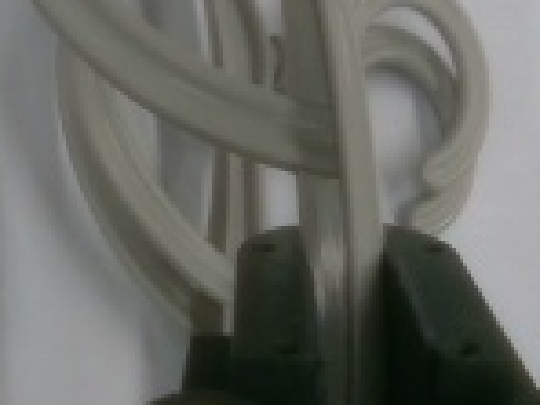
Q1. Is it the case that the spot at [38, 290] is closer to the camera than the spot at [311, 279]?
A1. no

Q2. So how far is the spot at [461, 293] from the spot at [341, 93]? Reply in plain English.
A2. About 0.031 m apart.

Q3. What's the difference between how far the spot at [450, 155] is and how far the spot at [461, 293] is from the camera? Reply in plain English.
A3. That's about 0.150 m.

